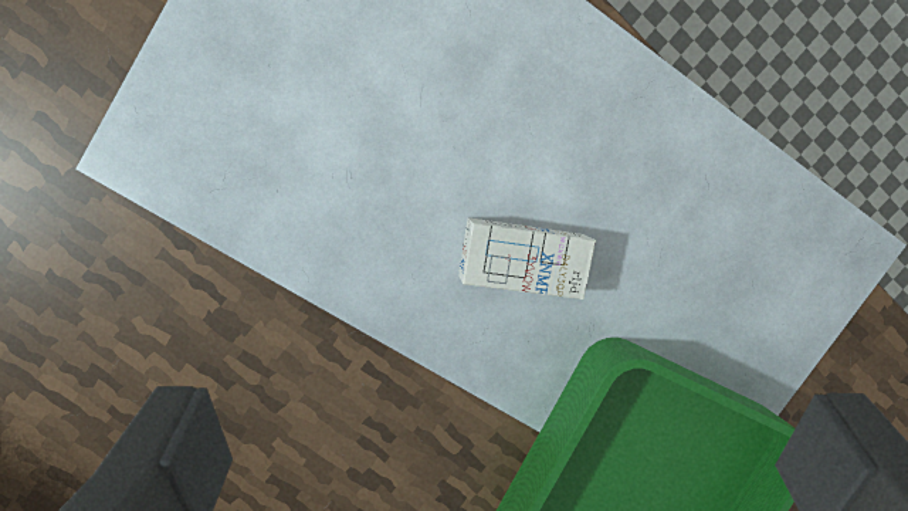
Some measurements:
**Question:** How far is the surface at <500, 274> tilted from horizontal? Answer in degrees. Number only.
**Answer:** 0

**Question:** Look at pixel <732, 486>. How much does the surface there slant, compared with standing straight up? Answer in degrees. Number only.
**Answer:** 89

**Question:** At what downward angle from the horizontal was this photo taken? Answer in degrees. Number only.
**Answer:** 77

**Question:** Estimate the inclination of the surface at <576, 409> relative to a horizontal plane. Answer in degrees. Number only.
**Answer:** 90

